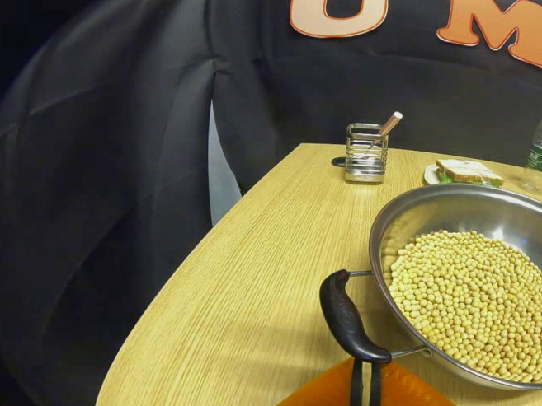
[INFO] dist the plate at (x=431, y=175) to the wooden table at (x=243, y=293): 41.0 centimeters
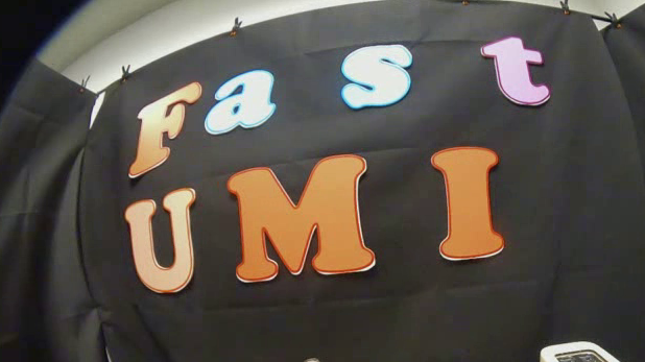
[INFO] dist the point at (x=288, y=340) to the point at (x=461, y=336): 43.9 centimeters
